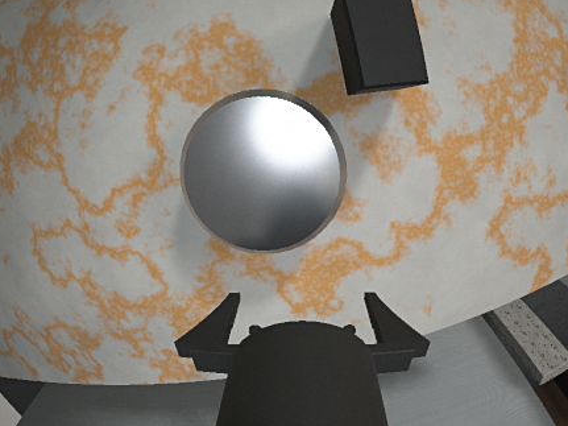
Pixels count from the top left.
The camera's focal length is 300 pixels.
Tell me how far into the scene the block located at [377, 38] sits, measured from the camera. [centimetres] ~11.1 cm
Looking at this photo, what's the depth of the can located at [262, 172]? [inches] ~5.6 in
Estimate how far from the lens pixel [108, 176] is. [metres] ~0.182 m
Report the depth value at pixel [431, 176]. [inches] ~6.7 in
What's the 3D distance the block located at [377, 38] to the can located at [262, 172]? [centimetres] ~8.1 cm
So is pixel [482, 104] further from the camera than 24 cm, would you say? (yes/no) no
